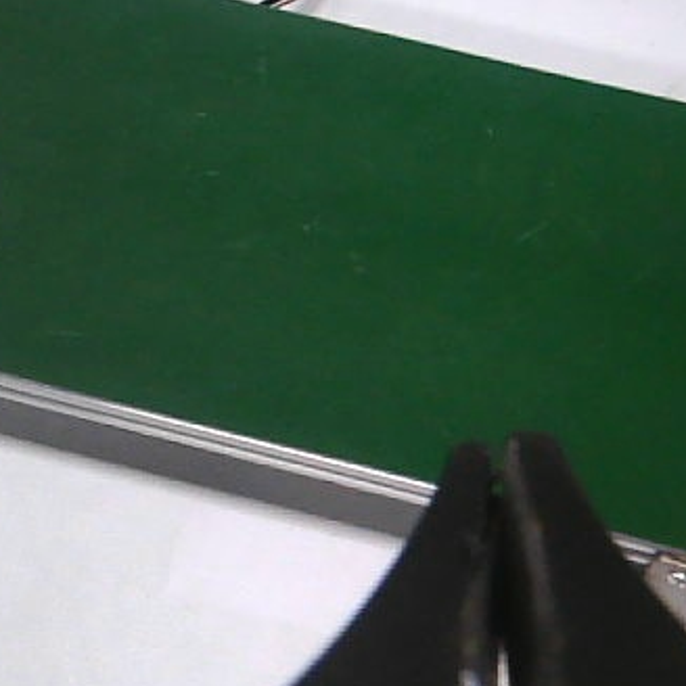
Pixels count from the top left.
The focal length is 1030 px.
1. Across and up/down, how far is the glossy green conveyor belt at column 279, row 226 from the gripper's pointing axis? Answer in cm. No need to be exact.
left by 7 / down by 4
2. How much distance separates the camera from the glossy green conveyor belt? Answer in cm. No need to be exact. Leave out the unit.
32
